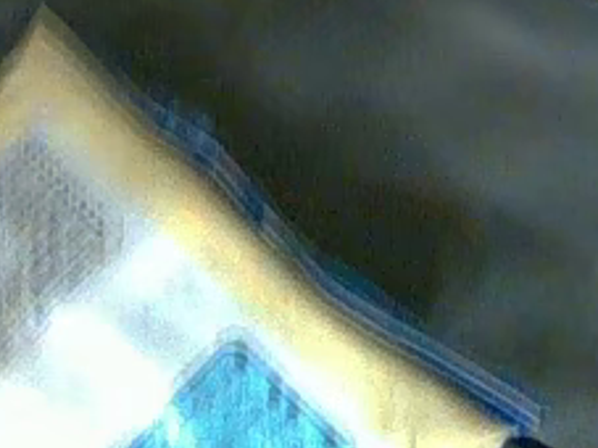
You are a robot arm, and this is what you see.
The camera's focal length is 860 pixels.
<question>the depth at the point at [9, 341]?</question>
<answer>17.8 centimetres</answer>
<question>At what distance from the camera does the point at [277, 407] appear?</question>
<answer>17.0 centimetres</answer>
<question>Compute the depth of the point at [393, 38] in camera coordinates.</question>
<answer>20.2 centimetres</answer>
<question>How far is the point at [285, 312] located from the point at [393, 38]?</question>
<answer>7.1 centimetres</answer>
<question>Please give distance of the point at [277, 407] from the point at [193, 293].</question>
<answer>2.7 centimetres</answer>
